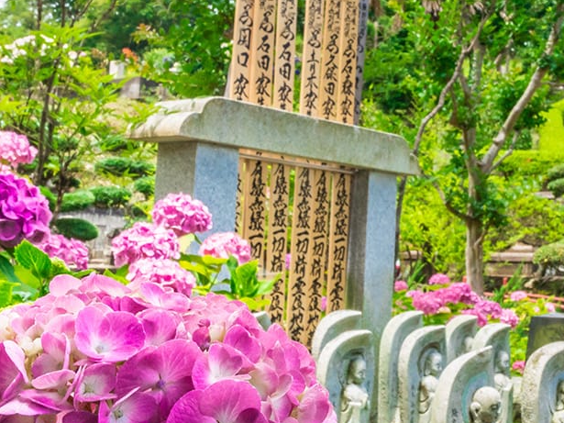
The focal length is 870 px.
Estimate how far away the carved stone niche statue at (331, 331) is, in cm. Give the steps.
Edge pixels: (310, 349), (361, 311)
Real span ~ 29.3 cm
Apparent span = sqrt((361 - 310)**2 + (349 - 311)**2) = 64 px
Distance = focal length * real span / apparent span = 870 * 29.3 / 64 = 398.3 cm
